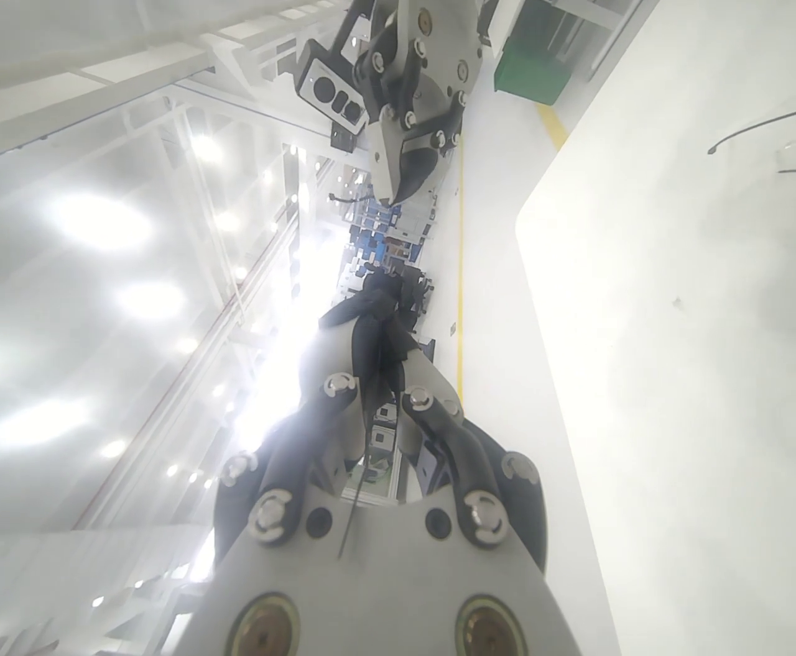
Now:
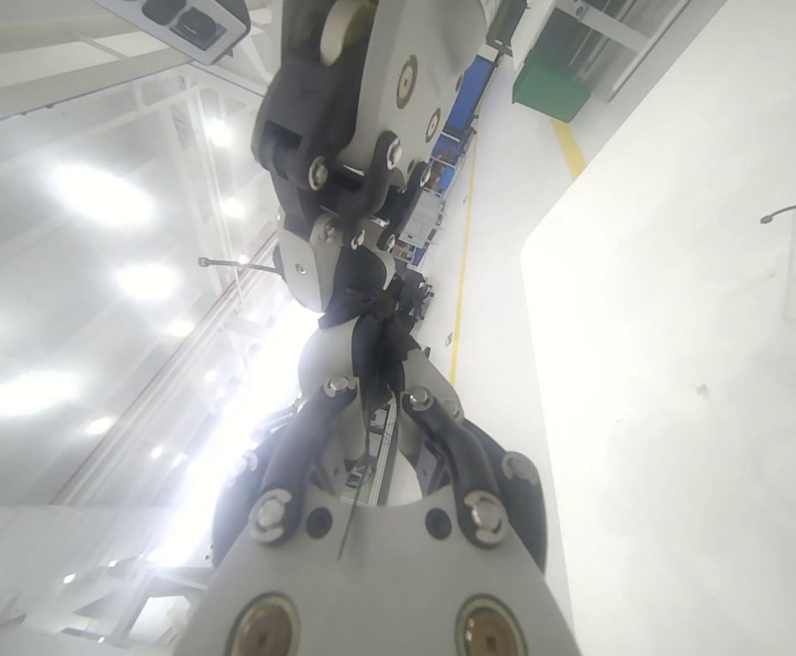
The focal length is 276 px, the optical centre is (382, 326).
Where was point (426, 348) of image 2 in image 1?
[431, 340]
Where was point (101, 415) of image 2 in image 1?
[115, 438]
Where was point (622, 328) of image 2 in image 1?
[613, 268]
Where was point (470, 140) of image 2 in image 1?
[458, 135]
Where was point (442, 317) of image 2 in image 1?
[444, 308]
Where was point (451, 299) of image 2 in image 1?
[451, 290]
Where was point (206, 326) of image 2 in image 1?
[211, 341]
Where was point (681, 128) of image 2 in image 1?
[650, 86]
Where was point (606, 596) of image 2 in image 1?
[616, 489]
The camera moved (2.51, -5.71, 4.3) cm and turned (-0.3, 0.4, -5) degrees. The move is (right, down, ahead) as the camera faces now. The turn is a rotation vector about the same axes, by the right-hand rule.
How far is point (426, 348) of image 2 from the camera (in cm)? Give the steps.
In image 1: (431, 340)
Lens distortion: small
Without the rotation = (431, 340) rotated by (0.3, -0.4, 5) degrees = (428, 343)
Shift in y = 343 - 348 = -5 px, too small to triangulate
Estimated depth ≈ 351.0 cm
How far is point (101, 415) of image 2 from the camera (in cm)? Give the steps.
In image 1: (115, 438)
Lens distortion: small
Without the rotation = (115, 438) rotated by (0.3, -0.4, 5) degrees = (103, 413)
Shift in x = 103 - 101 = 2 px, too small to triangulate
Estimated depth ≈ 896.5 cm
